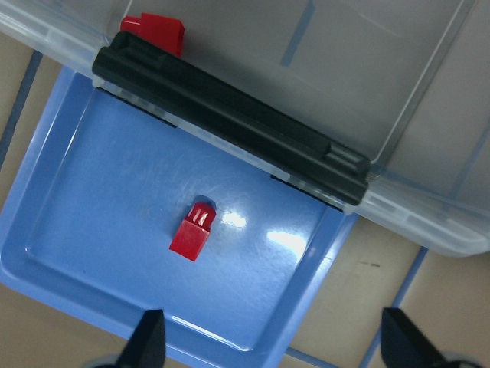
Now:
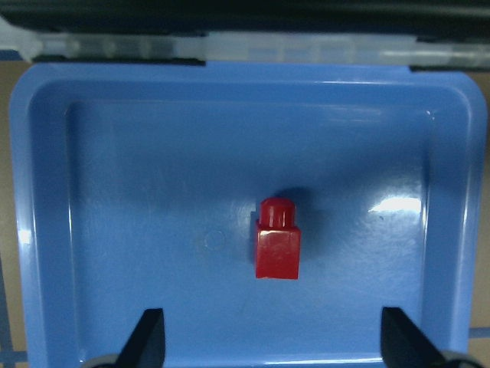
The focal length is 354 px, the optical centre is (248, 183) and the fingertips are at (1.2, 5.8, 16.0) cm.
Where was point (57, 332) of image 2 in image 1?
[22, 221]
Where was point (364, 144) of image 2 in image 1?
[279, 197]
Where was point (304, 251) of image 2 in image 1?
[208, 247]
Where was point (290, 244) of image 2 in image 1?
[200, 238]
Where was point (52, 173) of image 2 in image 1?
[70, 117]
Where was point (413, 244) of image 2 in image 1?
[282, 276]
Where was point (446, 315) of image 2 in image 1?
[279, 331]
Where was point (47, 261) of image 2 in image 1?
[39, 171]
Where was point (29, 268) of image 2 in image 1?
[25, 170]
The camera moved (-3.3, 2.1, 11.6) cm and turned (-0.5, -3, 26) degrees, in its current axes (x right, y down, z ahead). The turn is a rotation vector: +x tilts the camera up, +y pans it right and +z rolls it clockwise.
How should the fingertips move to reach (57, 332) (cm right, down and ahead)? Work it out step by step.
In image 1: (22, 221)
Lens distortion: small
Corrected for the turn = (22, 221) rotated by (0.5, 3, -26) degrees = (84, 305)
Disparity in x = 84 - 57 = 27 px
Pixels from centre = 84 - 248 = -164 px
Depth = (focal length * move right - pixels from centre * move ahead) / disparity = (354 * (-3.3) - (-164) * 11.6) / 27 = (-1168.2 - (-1902.4)) / 27 = 734.2 / 27 = 27.2 cm
Right of the camera = (x - centre x) * depth / focal length = (57 - 248) * 27.2 / 354 = -14.7 cm
Down from the camera = (y - centre y) * depth / focal length = (332 - 183) * 27.2 / 354 = 11.4 cm
From the fingertips = (right, down, depth) - fingertips = (-14.7, 11.4, 27.2) - (1.2, 5.8, 16.0) = (-15.9, 5.6, 11.2) cm
Between the fingers? no
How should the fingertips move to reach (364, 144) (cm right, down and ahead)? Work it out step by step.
In image 1: (279, 197)
Lens distortion: small
Corrected for the turn = (279, 197) rotated by (0.5, 3, -26) degrees = (299, 175)
Disparity in x = 299 - 364 = -65 px
Pixels from centre = 299 - 248 = 51 px
Depth = (focal length * move right - pixels from centre * move ahead) / disparity = (354 * (-3.3) - 51 * 11.6) / (-65) = (-1168.2 - 591.6) / (-65) = -1759.8 / (-65) = 27.1 cm
Right of the camera = (x - centre x) * depth / focal length = (364 - 248) * 27.1 / 354 = 8.9 cm
Down from the camera = (y - centre y) * depth / focal length = (144 - 183) * 27.1 / 354 = -3.0 cm
From the fingertips = (right, down, depth) - fingertips = (8.9, -3.0, 27.1) - (1.2, 5.8, 16.0) = (7.7, -8.8, 11.1) cm
Between the fingers? no
